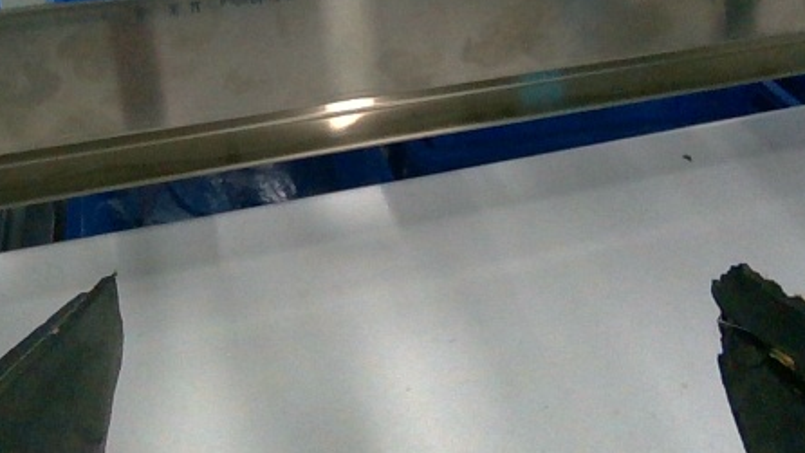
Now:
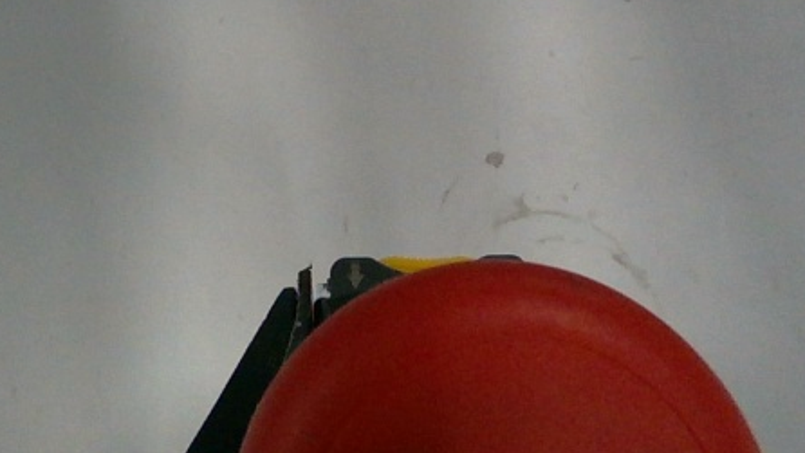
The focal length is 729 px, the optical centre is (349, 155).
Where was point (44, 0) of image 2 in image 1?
hidden
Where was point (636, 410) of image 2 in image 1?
out of view
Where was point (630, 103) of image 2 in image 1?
[465, 414]
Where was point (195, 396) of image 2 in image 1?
out of view
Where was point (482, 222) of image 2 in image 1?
out of view
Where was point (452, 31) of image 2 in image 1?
[340, 386]
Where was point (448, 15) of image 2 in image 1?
[336, 374]
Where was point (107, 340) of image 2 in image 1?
out of view
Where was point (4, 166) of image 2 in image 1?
out of view
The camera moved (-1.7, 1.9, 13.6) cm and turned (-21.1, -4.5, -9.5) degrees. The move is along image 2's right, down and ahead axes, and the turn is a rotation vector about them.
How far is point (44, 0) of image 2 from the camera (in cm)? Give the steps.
Match in image 1: hidden, so can't triangulate
Estimated depth ≈ 23.4 cm
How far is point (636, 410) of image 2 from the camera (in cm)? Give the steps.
Match in image 1: out of view, so can't triangulate
Estimated depth ≈ 6.0 cm
